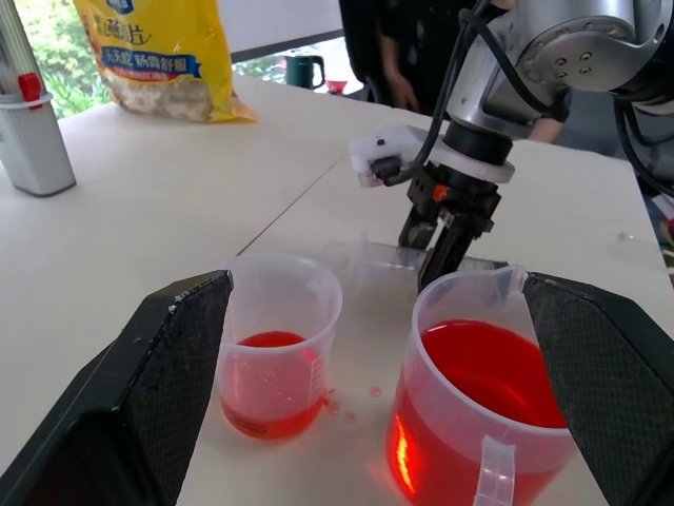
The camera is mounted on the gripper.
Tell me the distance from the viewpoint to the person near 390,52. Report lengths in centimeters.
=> 104.4
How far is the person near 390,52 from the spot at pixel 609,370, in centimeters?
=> 111.6
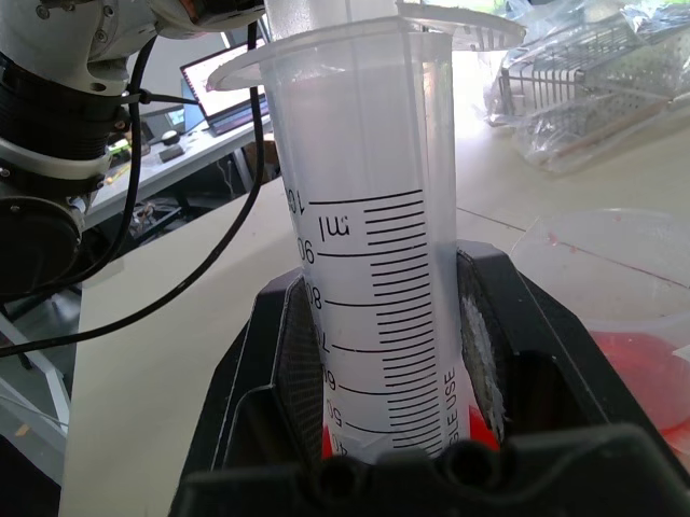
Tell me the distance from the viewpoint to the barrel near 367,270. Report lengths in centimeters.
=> 7.7
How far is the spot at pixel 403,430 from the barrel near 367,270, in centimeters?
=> 3.5
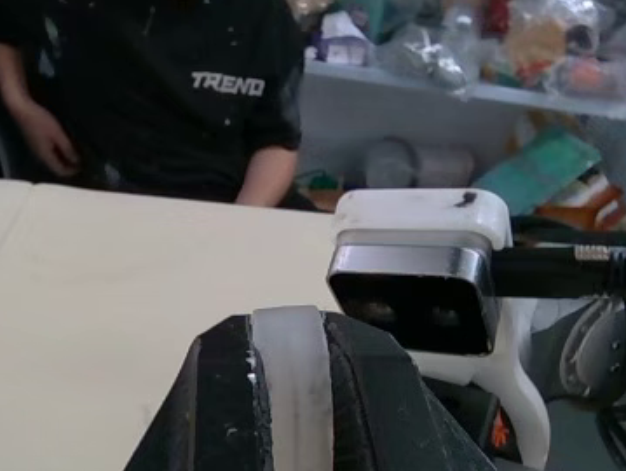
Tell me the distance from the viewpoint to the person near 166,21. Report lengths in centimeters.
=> 96.5
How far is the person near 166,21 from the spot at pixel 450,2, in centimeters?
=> 85.5
